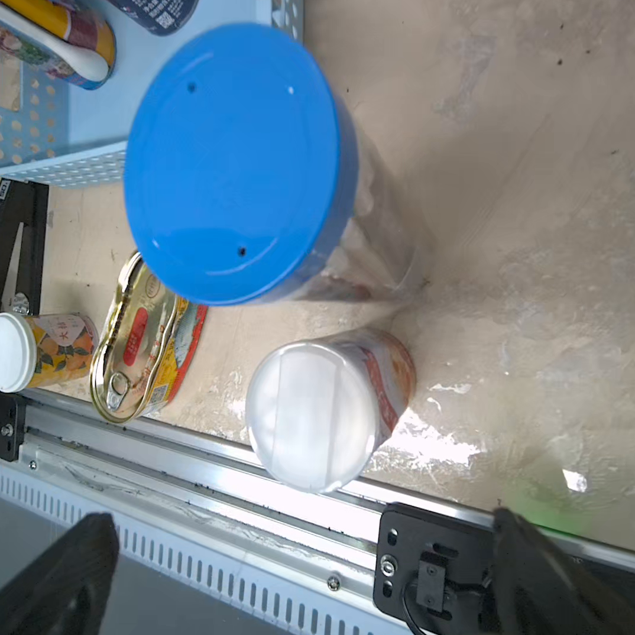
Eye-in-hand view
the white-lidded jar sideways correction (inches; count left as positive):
-0.2
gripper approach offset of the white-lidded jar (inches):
3.2
